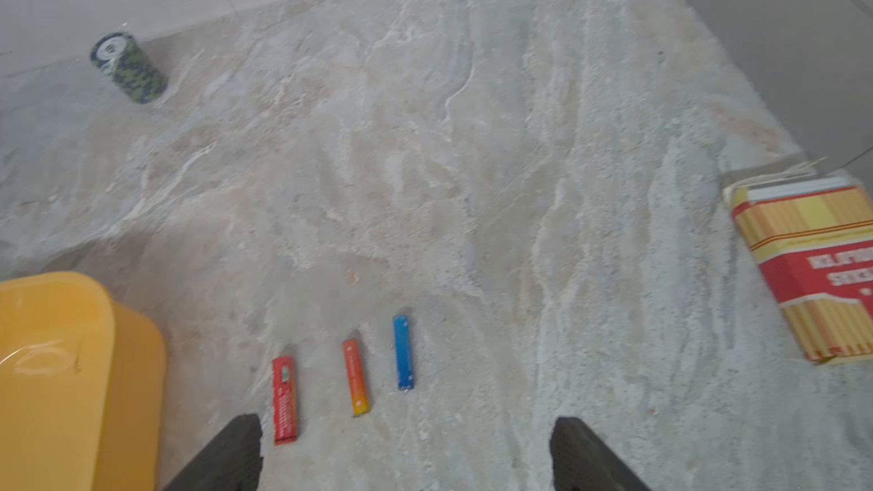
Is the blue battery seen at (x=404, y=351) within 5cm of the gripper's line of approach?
No
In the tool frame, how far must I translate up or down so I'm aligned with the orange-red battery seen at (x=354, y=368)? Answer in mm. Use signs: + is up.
-104
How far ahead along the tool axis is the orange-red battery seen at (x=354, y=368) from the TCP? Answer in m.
0.116
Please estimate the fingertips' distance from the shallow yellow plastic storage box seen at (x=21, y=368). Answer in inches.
13.5
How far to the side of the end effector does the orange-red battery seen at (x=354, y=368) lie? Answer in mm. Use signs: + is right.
-33
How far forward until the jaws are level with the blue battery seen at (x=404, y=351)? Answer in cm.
12.2
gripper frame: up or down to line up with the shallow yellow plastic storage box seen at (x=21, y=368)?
down
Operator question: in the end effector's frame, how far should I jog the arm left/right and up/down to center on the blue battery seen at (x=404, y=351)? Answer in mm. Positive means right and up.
[-1, -97]
